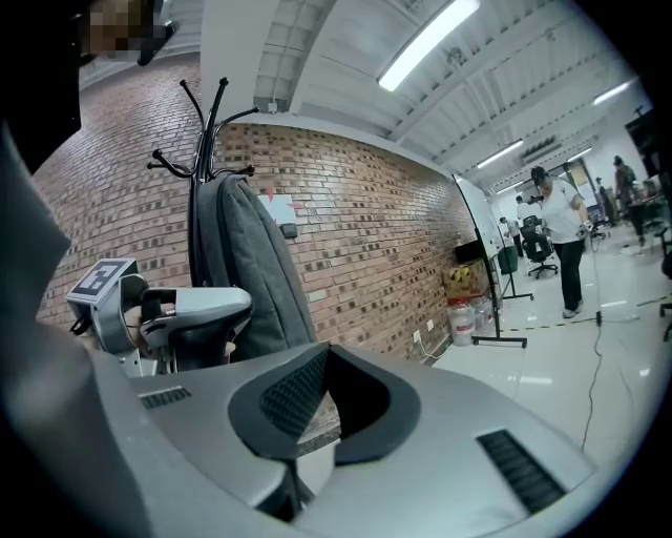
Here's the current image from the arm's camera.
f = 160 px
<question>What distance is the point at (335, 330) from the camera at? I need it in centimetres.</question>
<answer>Around 93.6cm</answer>
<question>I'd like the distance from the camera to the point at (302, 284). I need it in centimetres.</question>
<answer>Around 90.7cm</answer>
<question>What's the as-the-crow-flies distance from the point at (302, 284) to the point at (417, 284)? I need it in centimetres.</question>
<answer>Around 107.0cm</answer>
